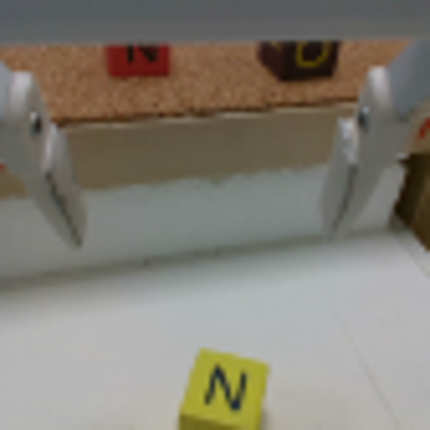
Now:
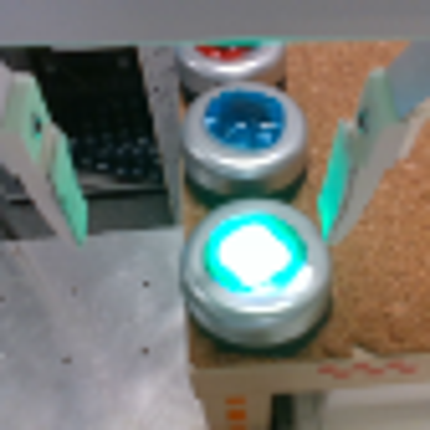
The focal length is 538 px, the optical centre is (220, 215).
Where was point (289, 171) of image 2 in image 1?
out of view
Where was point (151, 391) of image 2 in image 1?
out of view
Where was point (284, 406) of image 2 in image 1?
out of view
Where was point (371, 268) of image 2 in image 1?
out of view
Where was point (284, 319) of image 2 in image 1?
out of view
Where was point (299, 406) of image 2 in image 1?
out of view
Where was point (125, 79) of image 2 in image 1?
out of view
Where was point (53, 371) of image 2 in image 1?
out of view
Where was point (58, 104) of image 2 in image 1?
out of view
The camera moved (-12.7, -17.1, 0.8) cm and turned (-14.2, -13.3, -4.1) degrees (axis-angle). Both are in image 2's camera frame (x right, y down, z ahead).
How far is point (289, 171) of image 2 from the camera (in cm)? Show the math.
Same point in image 1: out of view, so can't triangulate
Depth: about 27.7 cm
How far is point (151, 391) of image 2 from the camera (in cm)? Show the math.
Same point in image 1: out of view, so can't triangulate
Depth: about 68.5 cm
